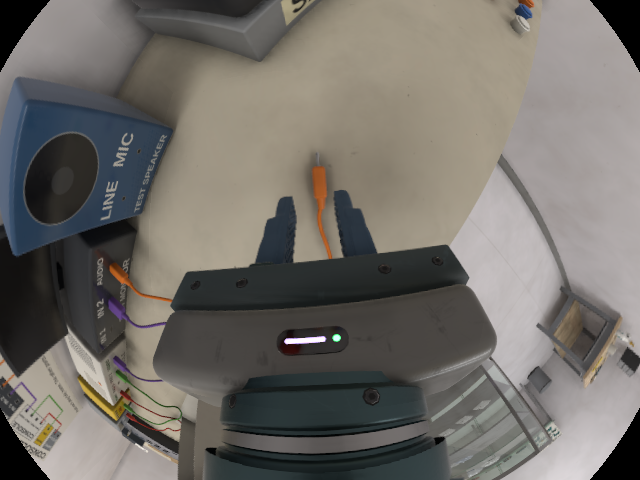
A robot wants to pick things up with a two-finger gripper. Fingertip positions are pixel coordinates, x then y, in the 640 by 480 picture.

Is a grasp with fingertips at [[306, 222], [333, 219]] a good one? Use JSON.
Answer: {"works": true}

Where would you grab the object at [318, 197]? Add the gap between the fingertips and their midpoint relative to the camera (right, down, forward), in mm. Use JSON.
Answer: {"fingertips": [[295, 193], [343, 194]], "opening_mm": 46, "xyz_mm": [0, -44, 204]}

